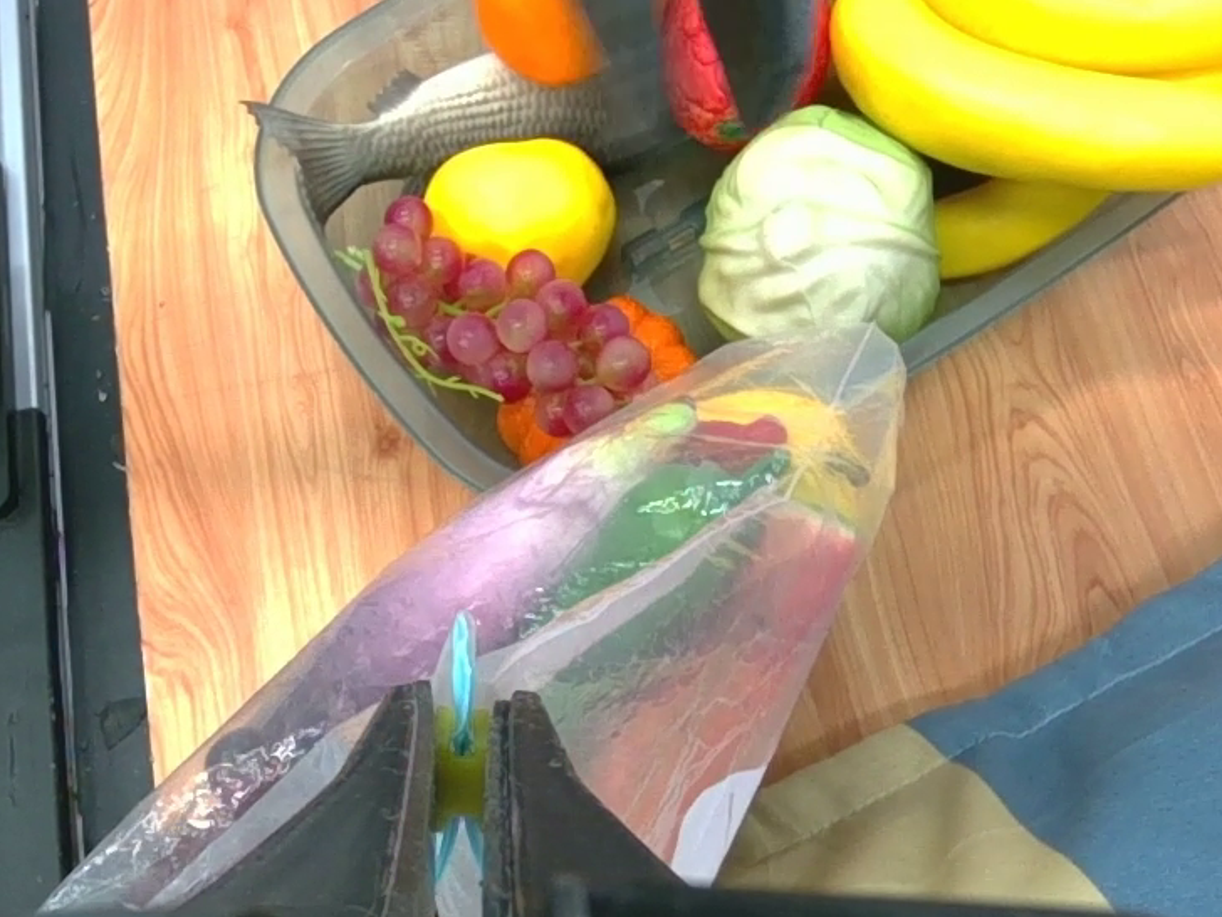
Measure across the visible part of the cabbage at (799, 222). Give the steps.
True size ≈ 7.8 cm
Edges: (706, 222), (934, 224)
Size in the image = sqrt((934 - 706)^2 + (224 - 222)^2) = 228 px
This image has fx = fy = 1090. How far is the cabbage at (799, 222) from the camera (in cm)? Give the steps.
Depth = focal length * true size / size in the image = 1090 * 7.8 / 228 = 37.3 cm
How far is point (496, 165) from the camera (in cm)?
41.9
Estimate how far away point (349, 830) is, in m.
0.097
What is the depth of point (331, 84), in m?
0.438
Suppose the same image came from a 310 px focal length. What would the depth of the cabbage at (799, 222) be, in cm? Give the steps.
Depth = focal length * true size / size in the image = 310 * 7.8 / 228 = 10.6 cm
